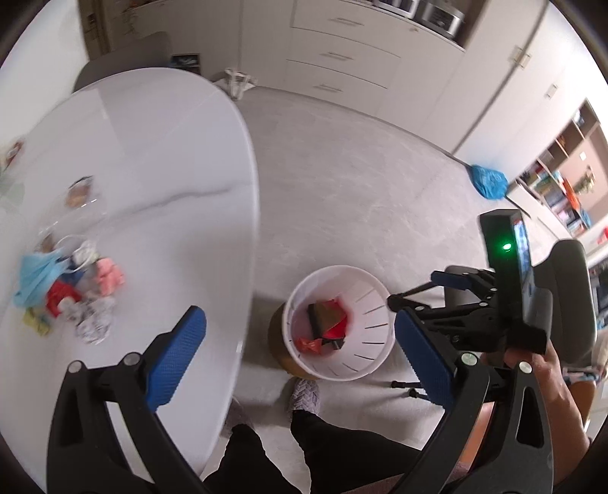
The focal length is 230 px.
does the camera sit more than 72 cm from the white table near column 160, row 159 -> no
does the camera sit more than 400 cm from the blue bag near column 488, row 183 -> no
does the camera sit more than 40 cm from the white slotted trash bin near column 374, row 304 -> yes
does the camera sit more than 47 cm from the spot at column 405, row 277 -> yes
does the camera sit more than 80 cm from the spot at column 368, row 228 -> yes
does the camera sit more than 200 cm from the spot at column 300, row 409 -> no
